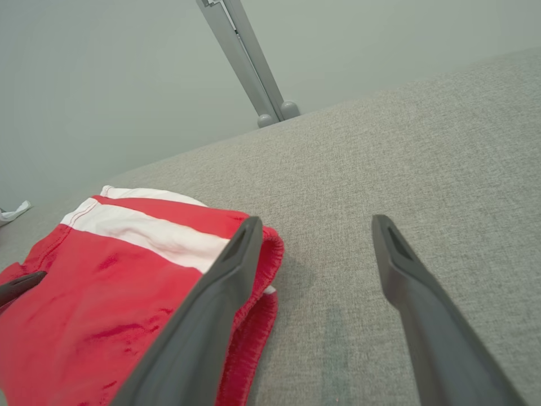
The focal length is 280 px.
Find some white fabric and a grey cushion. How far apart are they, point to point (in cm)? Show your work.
White fabric: at (190, 247), depth ≈ 19.3 cm
Grey cushion: at (505, 154), depth ≈ 17.7 cm
Offset in the image plane ≈ 21.9 cm
Depth offset = 19.3 - 17.7 = 1.6 cm
Distance = sqrt(offset in the image plane^2 + depth offset^2) = sqrt(21.9^2 + 1.6^2) = 22.0 cm
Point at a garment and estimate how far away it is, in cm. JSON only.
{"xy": [129, 250], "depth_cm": 21.9}
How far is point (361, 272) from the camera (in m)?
0.153
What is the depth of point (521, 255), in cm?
13.2
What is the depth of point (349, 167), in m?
0.215
